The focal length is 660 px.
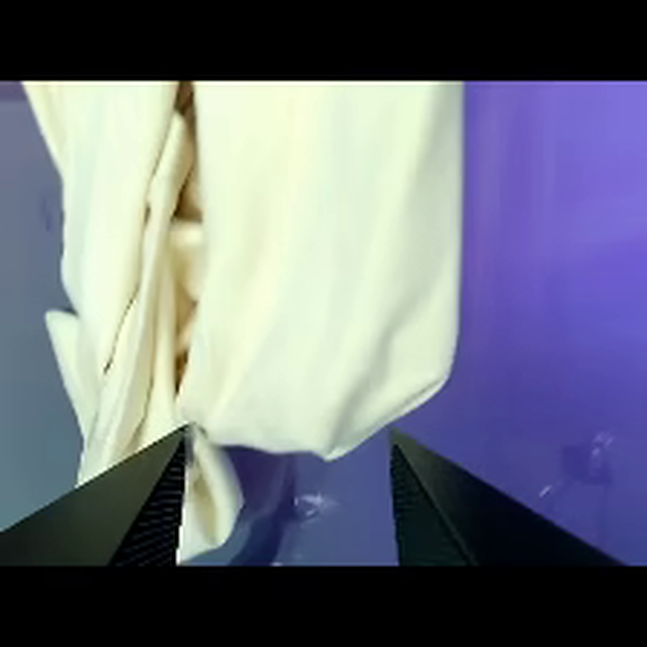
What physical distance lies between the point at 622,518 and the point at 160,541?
179mm

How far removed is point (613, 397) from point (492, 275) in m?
0.060

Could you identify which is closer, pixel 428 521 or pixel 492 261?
pixel 428 521

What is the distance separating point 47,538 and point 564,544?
0.084 meters

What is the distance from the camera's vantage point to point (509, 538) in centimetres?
11.0

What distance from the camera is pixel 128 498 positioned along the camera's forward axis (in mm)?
125

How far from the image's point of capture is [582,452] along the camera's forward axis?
24.4 centimetres

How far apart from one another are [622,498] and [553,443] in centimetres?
2.9

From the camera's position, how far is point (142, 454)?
0.147 m

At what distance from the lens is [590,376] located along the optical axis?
236mm

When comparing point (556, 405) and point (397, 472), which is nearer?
point (397, 472)

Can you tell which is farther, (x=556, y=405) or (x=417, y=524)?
(x=556, y=405)

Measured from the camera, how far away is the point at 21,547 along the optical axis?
4.10 inches

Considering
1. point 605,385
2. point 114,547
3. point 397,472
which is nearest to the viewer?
point 114,547

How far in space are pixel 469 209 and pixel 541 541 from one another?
0.164 meters

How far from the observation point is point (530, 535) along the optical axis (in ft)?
0.365

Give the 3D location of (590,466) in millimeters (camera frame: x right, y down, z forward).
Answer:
(114, 39, 244)

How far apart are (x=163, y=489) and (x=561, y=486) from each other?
17.3cm

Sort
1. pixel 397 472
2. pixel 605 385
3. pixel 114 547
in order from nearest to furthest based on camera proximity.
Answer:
1. pixel 114 547
2. pixel 397 472
3. pixel 605 385

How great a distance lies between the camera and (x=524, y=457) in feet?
0.848

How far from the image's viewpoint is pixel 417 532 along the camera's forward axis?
144 mm

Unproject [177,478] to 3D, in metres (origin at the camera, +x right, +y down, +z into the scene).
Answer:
(-0.024, 0.028, 0.154)

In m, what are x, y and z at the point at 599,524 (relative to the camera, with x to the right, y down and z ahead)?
(0.118, 0.061, 0.247)
